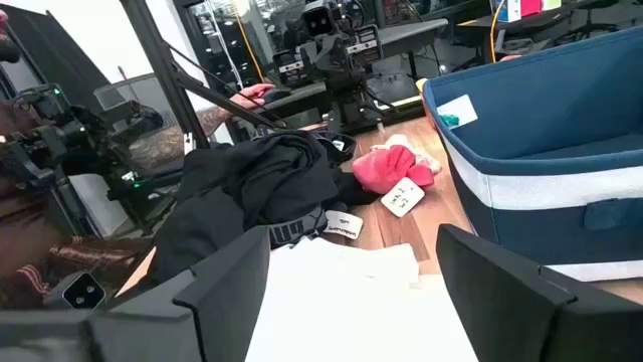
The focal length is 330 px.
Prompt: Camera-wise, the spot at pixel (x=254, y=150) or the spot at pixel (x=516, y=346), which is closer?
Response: The spot at pixel (x=516, y=346)

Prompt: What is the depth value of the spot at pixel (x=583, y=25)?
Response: 132.2 inches

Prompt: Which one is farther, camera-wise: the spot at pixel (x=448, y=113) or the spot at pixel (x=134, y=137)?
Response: The spot at pixel (x=134, y=137)

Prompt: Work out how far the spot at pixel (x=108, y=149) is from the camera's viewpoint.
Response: 31.9 inches

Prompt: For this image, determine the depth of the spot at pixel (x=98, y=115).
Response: 32.1 inches

